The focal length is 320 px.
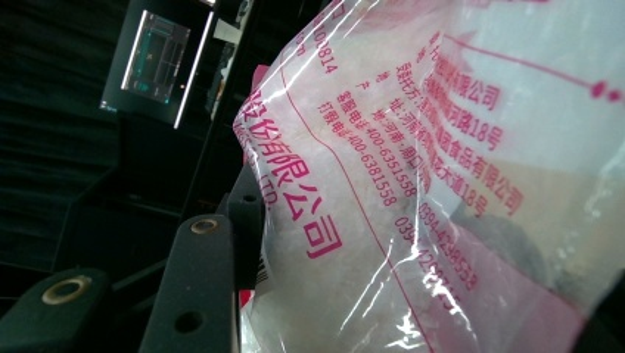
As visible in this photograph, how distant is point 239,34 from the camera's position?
1.147 meters

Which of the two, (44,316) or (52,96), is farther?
(52,96)

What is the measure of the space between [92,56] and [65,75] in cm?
14.4

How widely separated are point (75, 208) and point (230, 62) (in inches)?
33.50

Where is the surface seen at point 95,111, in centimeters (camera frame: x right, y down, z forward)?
(-101.5, -30.8, 148.4)

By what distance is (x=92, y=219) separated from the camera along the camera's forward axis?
4.273 feet

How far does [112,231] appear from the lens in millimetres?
1340

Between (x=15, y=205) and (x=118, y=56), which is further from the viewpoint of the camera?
(x=15, y=205)

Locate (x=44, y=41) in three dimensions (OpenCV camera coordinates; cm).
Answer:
(-114.6, -58.0, 136.3)

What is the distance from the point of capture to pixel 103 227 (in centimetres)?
132.4

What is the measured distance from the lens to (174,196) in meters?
1.589

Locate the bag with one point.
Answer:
(411,183)

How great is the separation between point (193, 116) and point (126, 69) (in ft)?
1.048

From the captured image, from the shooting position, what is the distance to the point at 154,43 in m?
1.311

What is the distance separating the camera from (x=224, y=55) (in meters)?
1.306

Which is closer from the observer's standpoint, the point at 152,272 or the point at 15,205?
the point at 152,272

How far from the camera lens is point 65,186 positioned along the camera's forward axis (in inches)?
60.64

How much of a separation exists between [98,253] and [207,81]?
873 millimetres
